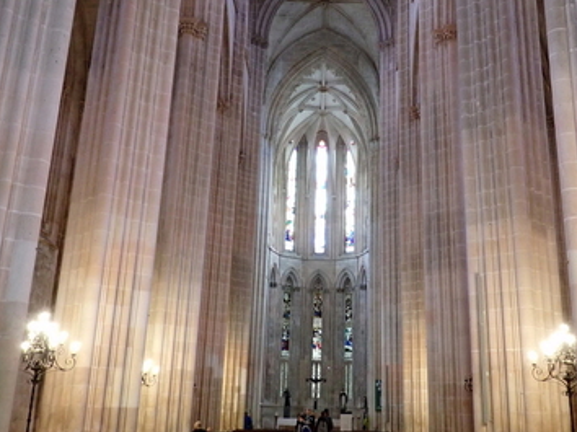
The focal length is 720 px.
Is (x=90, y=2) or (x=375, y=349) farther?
(x=375, y=349)

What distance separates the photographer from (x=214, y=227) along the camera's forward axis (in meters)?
25.8

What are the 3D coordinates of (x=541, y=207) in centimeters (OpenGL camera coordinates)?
(468, 15, -1307)

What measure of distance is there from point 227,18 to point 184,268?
478 inches

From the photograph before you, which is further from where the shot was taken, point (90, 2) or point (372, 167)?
point (372, 167)

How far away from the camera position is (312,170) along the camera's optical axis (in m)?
51.2

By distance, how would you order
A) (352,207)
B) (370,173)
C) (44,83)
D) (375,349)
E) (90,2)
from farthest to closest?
(352,207)
(370,173)
(375,349)
(90,2)
(44,83)

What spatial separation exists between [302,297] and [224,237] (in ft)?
79.1

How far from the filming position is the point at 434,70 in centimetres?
2067

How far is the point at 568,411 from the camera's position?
42.1ft

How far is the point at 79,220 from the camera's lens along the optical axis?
13.4m

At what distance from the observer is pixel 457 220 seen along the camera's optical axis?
19.1m

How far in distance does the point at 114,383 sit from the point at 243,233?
19765mm

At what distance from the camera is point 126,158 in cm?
1358

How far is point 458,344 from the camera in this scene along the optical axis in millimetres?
17362

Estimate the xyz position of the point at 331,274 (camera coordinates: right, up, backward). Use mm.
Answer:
(3002, -4004, -49850)

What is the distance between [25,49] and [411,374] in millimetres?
18898

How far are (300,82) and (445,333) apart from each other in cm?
2754

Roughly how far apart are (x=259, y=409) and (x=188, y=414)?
22.1 meters

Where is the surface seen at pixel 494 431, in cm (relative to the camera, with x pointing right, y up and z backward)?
(363, -376, -1278)

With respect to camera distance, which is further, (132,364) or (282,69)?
(282,69)

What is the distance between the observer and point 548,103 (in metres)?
27.3

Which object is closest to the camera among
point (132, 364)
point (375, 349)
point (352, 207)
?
point (132, 364)
